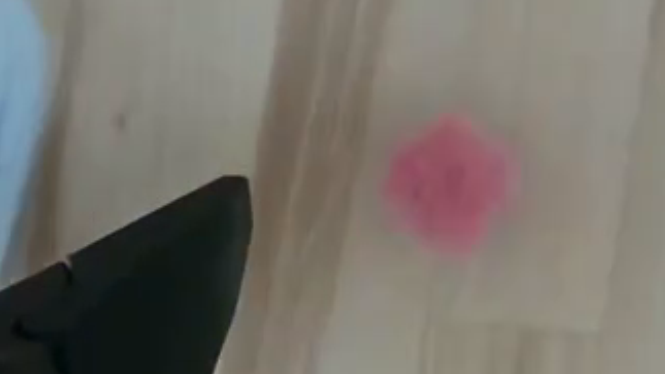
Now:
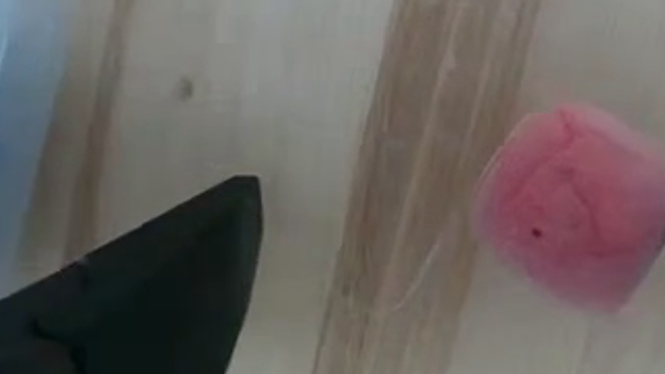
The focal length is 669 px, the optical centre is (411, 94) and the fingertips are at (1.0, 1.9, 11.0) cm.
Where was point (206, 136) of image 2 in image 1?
[140, 156]
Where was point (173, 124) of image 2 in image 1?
[113, 148]
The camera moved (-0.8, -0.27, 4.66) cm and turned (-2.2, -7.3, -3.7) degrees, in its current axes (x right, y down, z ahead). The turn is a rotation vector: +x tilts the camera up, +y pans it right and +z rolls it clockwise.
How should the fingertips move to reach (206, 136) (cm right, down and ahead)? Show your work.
In image 1: (140, 156)
Lens distortion: small
Corrected for the turn = (140, 156) rotated by (2.2, 7.3, 3.7) degrees = (233, 114)
Disparity in x = 233 - 206 = 27 px
Pixels from centre = 233 - 411 = -178 px
Depth = (focal length * move right - pixels from centre * move ahead) / disparity = (669 * (-0.8) - (-178) * 4.66) / 27 = (-535.2 - (-829.48)) / 27 = 294.28 / 27 = 10.9 cm
Right of the camera = (x - centre x) * depth / focal length = (206 - 411) * 10.9 / 669 = -3.3 cm
Down from the camera = (y - centre y) * depth / focal length = (136 - 94) * 10.9 / 669 = 0.7 cm
Offset = (right, down, depth) - fingertips = (-3.3, 0.7, 10.9) - (1.0, 1.9, 11.0) = (-4.3, -1.2, -0.1) cm
Between the fingers? maybe
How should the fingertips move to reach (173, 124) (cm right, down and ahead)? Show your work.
In image 1: (113, 148)
Lens distortion: small
Corrected for the turn = (113, 148) rotated by (2.2, 7.3, 3.7) degrees = (209, 105)
Disparity in x = 209 - 173 = 36 px
Pixels from centre = 209 - 411 = -202 px
Depth = (focal length * move right - pixels from centre * move ahead) / disparity = (669 * (-0.8) - (-202) * 4.66) / 36 = (-535.2 - (-941.32)) / 36 = 406.12 / 36 = 11.3 cm
Right of the camera = (x - centre x) * depth / focal length = (173 - 411) * 11.3 / 669 = -4.0 cm
Down from the camera = (y - centre y) * depth / focal length = (124 - 94) * 11.3 / 669 = 0.5 cm
Offset = (right, down, depth) - fingertips = (-4.0, 0.5, 11.3) - (1.0, 1.9, 11.0) = (-5.0, -1.4, 0.3) cm
Between the fingers? no
